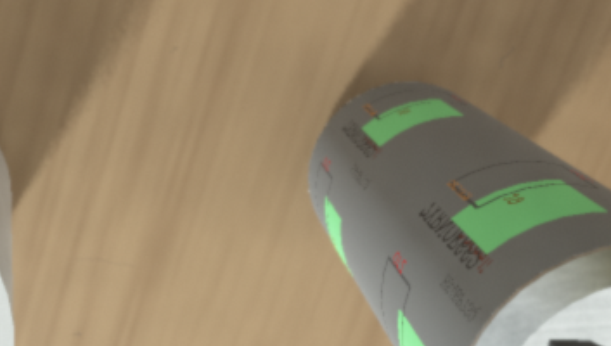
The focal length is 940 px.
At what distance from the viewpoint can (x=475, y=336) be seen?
0.503ft

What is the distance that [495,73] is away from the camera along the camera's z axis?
0.279 meters

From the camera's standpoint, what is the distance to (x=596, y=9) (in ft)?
0.916

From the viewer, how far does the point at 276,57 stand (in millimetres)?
266
